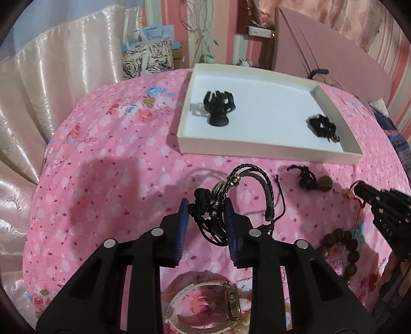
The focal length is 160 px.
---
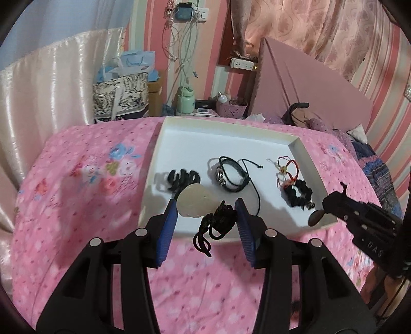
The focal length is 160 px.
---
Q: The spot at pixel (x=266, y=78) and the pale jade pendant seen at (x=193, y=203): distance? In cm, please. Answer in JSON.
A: {"estimate_cm": 95.1}
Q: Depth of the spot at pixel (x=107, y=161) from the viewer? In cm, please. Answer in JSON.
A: {"estimate_cm": 22.9}
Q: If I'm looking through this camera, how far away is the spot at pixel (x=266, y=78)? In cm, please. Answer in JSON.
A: {"estimate_cm": 80.3}
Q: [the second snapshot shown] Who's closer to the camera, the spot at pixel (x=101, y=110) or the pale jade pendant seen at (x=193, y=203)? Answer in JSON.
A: {"estimate": "pale jade pendant seen at (x=193, y=203)"}
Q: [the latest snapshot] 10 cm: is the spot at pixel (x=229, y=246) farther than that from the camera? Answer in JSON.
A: {"estimate": true}
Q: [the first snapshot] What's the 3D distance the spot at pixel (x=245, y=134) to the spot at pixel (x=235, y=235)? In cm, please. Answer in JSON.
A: {"estimate_cm": 18.7}
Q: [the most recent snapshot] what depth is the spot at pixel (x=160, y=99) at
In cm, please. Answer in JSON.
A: {"estimate_cm": 78.4}
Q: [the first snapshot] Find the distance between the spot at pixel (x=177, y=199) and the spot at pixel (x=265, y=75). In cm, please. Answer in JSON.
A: {"estimate_cm": 34.1}
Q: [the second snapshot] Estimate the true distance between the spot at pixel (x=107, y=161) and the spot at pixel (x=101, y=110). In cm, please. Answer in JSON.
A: {"estimate_cm": 38.5}
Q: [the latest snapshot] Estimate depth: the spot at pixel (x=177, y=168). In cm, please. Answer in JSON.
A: {"estimate_cm": 26.9}
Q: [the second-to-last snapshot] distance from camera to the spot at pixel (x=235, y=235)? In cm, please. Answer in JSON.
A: {"estimate_cm": 7.5}
